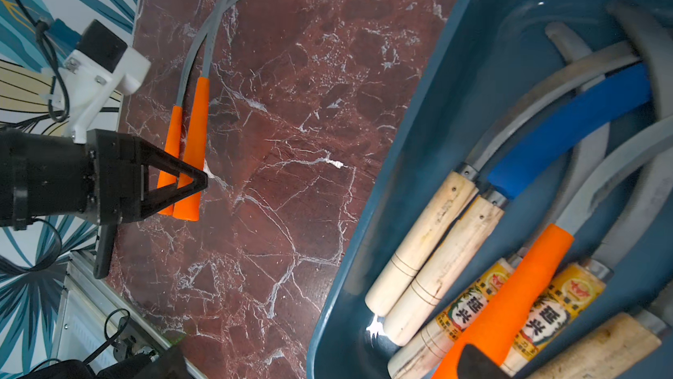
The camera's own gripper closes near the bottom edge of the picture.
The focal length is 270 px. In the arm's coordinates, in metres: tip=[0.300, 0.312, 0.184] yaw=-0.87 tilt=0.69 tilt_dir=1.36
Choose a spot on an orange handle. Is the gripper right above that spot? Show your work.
Orange handle: pixel (494, 327)
Spot straight below the gripper: (400, 280)
Gap right in the picture ≈ 0.064 m
Gap up in the picture ≈ -0.019 m
Picture right, in the arm's axes = (cos(yaw), sin(yaw)) = (cos(-0.87), sin(-0.87)) = (0.645, -0.764)
Picture up, in the arm's axes = (-sin(yaw), cos(yaw)) = (0.764, 0.645)
Move = gap right × picture right + gap up × picture up = 0.064 × (0.645, -0.764) + (-0.019) × (0.764, 0.645) = (0.027, -0.061) m
Goal = tip + move = (0.300, 0.312) + (0.027, -0.061) = (0.327, 0.251) m
Length of the move = √(0.027² + (-0.061)²) = 0.067 m
Lined up (within 0.02 m)? 0.067 ≥ 0.02, so no
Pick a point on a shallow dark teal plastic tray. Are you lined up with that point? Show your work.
Shallow dark teal plastic tray: pixel (494, 54)
Spot straight below the gripper: (400, 280)
Gap right in the picture ≈ 0.071 m
Gap up in the picture ≈ 0.165 m
Picture right, in the arm's axes = (cos(yaw), sin(yaw)) = (cos(-0.87), sin(-0.87)) = (0.645, -0.764)
Picture up, in the arm's axes = (-sin(yaw), cos(yaw)) = (0.764, 0.645)
Move = gap right × picture right + gap up × picture up = 0.071 × (0.645, -0.764) + 0.165 × (0.764, 0.645) = (0.172, 0.052) m
Goal = tip + move = (0.300, 0.312) + (0.172, 0.052) = (0.472, 0.364) m
Length of the move = √(0.172² + 0.052²) = 0.180 m
Lined up (within 0.02 m)? 0.180 ≥ 0.02, so no
